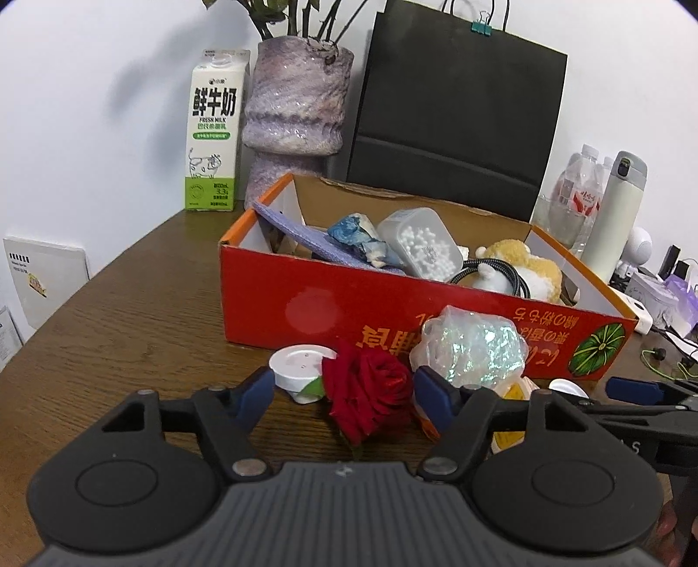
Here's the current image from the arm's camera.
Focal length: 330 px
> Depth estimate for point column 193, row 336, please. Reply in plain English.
The photo places point column 193, row 336 at a depth of 210 mm.
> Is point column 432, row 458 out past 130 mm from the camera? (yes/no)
no
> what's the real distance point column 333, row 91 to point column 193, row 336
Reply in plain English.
From point column 333, row 91 to point column 193, row 336 it is 317 mm.
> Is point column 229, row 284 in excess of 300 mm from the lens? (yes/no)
no
